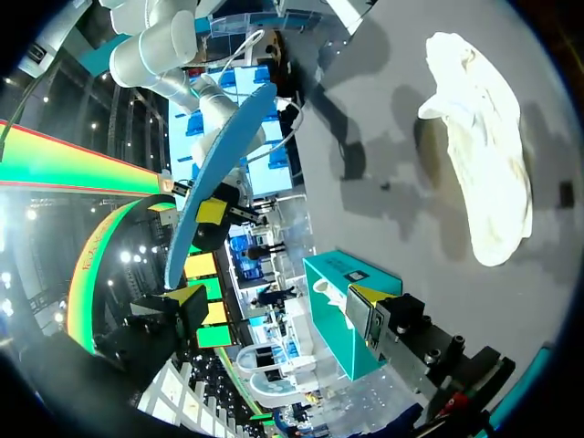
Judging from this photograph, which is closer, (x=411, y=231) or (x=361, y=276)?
(x=411, y=231)

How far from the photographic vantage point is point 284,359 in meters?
4.687

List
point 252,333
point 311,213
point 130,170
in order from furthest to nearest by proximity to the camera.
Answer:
point 252,333, point 130,170, point 311,213

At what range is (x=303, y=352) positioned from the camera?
4472mm

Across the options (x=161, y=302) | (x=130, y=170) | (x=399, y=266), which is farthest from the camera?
(x=130, y=170)

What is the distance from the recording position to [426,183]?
0.891 ft

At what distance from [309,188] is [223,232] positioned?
661mm

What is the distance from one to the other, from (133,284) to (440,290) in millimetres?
6412

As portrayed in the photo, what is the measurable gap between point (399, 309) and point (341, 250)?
65.2 centimetres

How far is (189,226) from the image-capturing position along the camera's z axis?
16.7 centimetres

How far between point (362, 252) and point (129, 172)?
5.819 metres

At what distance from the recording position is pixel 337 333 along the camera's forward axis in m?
0.605

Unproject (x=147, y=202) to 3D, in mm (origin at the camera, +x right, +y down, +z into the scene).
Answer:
(-4188, -463, 4824)

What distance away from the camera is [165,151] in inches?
243.60

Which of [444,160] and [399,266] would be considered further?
[399,266]

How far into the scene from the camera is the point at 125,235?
4.127 m

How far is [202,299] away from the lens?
0.099 m

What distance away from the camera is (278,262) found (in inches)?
272.13

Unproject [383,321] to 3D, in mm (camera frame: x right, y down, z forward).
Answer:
(41, 44, 64)

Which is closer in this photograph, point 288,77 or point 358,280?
point 358,280

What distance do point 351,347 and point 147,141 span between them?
7802 mm

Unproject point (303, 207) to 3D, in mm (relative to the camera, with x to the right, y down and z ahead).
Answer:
(370, -189, 3764)

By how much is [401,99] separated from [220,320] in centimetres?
805.4
